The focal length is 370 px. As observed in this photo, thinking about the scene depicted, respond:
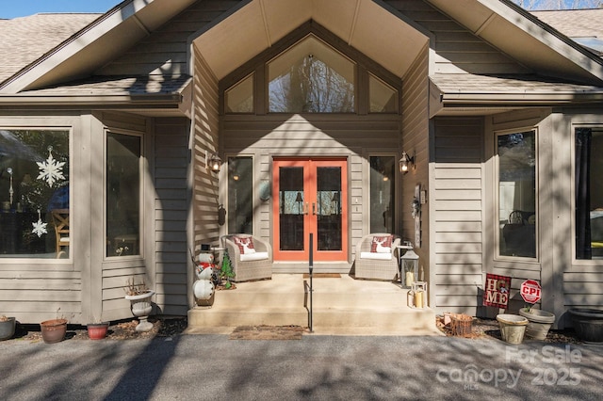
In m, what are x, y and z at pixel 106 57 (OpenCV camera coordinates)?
(-2.55, -1.87, 4.90)

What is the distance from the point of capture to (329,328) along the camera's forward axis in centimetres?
462

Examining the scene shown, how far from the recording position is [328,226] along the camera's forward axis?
657cm

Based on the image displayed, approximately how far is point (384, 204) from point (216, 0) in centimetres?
409

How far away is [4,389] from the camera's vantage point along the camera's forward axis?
316cm

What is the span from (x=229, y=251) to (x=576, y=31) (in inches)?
265

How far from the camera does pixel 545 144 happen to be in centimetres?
453

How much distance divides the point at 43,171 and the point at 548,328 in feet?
20.8

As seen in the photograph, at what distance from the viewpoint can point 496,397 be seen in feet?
9.89

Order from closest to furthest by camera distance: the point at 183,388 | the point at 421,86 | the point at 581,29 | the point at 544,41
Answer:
the point at 183,388
the point at 544,41
the point at 421,86
the point at 581,29

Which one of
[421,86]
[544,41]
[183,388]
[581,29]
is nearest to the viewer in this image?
[183,388]

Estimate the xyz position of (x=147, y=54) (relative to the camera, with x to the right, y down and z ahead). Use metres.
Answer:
(-2.07, -1.96, 5.01)

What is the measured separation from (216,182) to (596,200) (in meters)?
5.33

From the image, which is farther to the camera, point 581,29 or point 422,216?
point 581,29

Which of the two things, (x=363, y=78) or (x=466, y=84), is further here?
(x=363, y=78)

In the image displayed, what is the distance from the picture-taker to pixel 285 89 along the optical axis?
21.7ft

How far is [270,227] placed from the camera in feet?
21.3

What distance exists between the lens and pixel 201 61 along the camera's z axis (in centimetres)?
538

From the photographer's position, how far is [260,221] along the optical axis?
6473 mm

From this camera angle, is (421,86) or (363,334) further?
(421,86)

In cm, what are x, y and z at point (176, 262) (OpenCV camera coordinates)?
(-166, 82, 496)

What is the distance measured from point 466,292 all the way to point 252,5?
4848mm

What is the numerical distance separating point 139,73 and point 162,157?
115 cm
